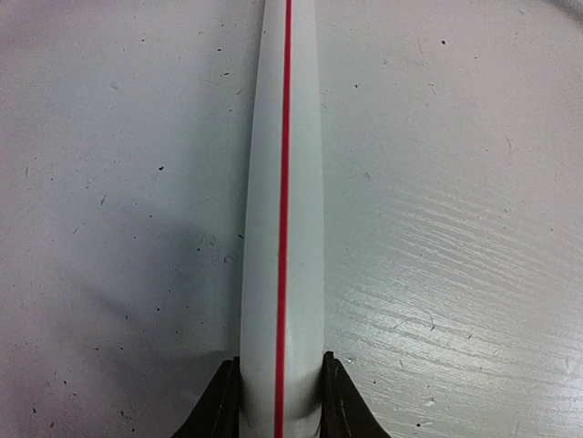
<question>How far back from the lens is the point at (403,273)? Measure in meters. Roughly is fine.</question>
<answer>0.10 meters</answer>
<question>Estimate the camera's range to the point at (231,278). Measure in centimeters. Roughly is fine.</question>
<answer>11 centimeters</answer>
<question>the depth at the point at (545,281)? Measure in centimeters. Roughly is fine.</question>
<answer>10 centimeters</answer>
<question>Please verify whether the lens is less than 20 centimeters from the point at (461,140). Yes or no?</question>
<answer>yes</answer>
